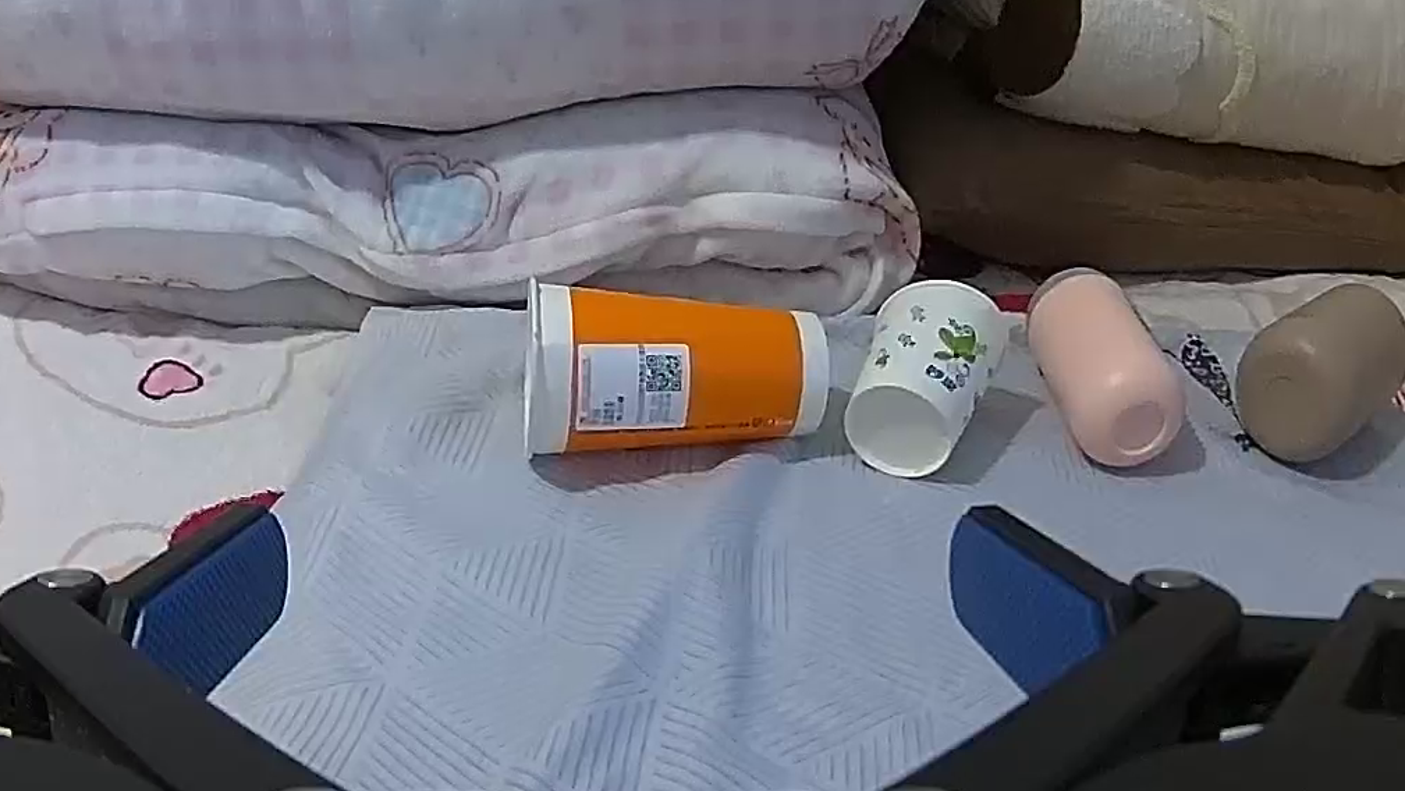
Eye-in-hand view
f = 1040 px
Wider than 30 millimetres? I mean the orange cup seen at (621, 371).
Yes.

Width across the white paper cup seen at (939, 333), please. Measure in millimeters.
56 millimetres.

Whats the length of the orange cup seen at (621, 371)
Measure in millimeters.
139 millimetres.

